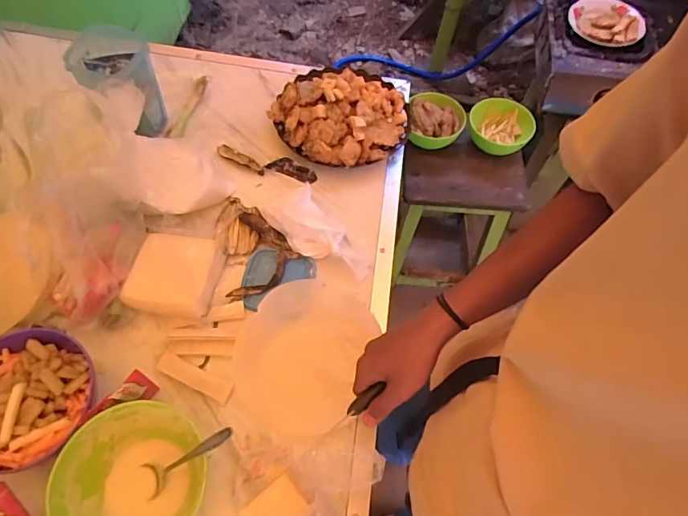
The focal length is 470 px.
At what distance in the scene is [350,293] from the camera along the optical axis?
65.7cm

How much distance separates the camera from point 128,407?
0.50 metres

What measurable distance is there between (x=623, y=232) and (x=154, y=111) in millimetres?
698

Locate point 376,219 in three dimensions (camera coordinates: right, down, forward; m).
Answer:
(0.050, -0.061, 0.726)

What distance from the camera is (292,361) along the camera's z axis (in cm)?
60.1

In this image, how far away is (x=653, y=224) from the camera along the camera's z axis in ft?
0.79

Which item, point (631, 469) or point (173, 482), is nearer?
point (631, 469)

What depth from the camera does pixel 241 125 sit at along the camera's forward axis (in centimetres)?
78.8

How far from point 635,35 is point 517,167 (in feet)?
1.32

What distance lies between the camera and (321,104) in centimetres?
74.2

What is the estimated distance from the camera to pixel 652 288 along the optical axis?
9.47 inches

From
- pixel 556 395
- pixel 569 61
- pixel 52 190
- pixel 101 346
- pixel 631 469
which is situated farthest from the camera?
pixel 569 61

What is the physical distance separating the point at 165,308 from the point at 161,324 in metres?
0.03

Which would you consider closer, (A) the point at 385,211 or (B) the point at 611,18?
(A) the point at 385,211

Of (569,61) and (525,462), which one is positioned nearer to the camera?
(525,462)

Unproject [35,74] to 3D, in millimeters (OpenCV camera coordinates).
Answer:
(-539, -320, 806)

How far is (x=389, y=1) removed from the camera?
6.488ft

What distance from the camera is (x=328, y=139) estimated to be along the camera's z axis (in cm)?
72.1

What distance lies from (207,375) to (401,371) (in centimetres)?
26.6

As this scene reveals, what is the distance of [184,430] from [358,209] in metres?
0.40

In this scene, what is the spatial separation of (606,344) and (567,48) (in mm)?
1063

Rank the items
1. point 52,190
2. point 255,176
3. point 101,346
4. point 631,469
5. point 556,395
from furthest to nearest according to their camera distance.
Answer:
point 255,176 → point 101,346 → point 52,190 → point 556,395 → point 631,469

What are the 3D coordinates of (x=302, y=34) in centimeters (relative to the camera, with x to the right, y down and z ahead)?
(-16.7, -89.3, 185.4)
